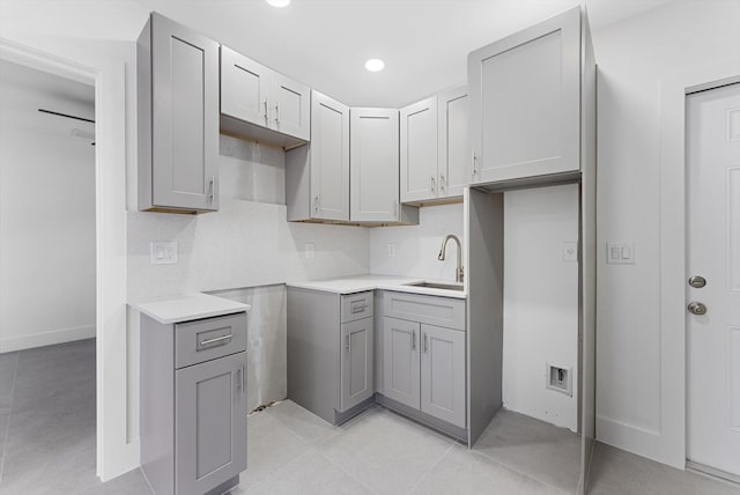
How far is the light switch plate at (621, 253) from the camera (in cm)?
194.5
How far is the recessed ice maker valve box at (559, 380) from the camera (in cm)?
217.3
